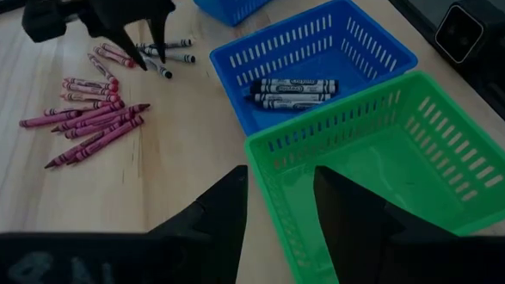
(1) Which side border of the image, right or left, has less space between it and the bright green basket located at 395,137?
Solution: right
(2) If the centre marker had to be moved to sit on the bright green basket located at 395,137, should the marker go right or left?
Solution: right
